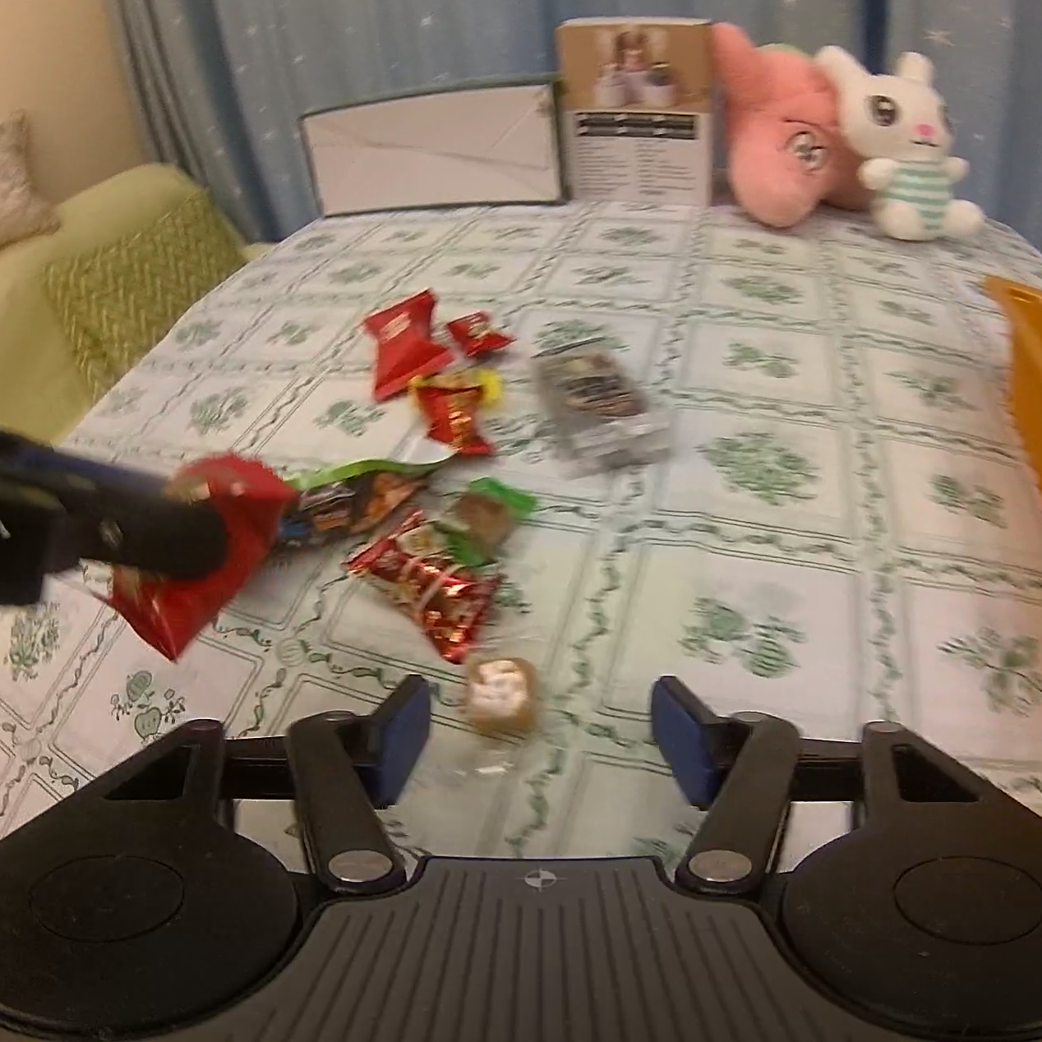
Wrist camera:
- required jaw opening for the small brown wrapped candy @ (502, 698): 2.2 centimeters
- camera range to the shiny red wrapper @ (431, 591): 20.4 centimeters
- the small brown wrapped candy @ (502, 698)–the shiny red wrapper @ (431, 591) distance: 4.8 centimeters
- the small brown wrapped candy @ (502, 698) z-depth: 17.6 centimeters
